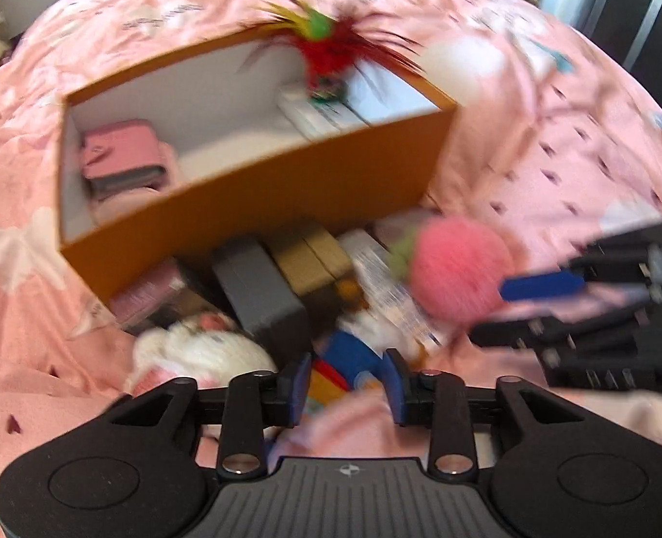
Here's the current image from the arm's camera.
what depth is the small duck doll at pixel (347, 361) at
0.216m.

what depth is the white carton at pixel (323, 122) at
0.360m.

what depth is the surface at (97, 209) at
0.266m.

what depth is the surface at (157, 8) at
0.546m.

what depth is the surface at (103, 180) at
0.258m.

what depth is the surface at (554, 194) at
0.258m.

Is the surface at (138, 413) nearer to the camera than the surface at (354, 248), or the other way round?
The surface at (138, 413).

